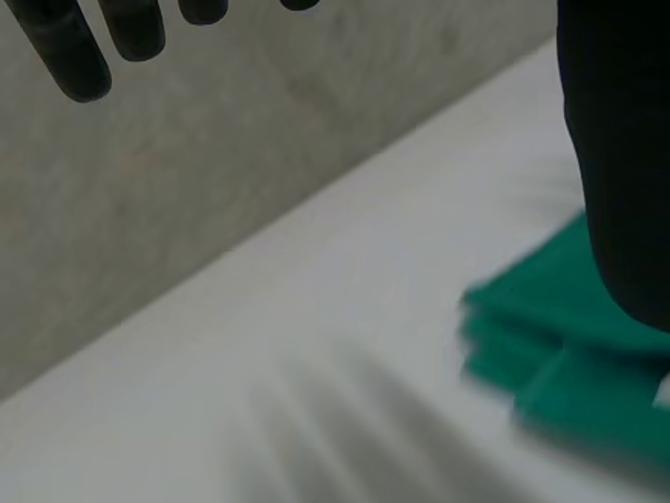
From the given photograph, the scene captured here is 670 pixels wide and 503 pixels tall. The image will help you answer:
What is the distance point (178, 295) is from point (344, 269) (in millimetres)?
223

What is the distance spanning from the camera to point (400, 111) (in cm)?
70.4

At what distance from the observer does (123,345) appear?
56.6cm

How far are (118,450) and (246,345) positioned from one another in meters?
0.109

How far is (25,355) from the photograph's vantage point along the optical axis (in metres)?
0.609

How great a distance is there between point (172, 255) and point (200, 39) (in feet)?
0.749

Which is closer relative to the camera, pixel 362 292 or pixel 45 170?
pixel 362 292

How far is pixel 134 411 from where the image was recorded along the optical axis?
1.409 ft

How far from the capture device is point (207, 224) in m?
0.649

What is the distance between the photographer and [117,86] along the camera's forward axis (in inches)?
23.19

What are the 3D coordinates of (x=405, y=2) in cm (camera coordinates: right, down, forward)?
(8.1, -28.5, 68.0)

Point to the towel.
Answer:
[655, 382]

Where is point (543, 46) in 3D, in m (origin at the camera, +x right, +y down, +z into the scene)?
(0.261, -0.257, 0.750)

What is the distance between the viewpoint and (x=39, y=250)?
594mm

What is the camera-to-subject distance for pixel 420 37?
27.34 inches

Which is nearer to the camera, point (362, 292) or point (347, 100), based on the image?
point (362, 292)

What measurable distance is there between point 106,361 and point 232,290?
0.440 ft
